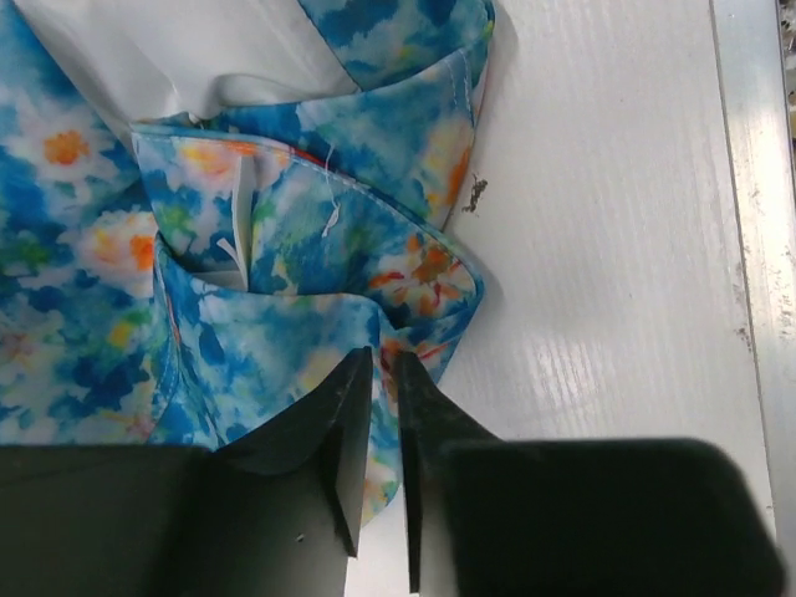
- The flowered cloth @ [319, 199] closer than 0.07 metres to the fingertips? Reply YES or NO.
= YES.
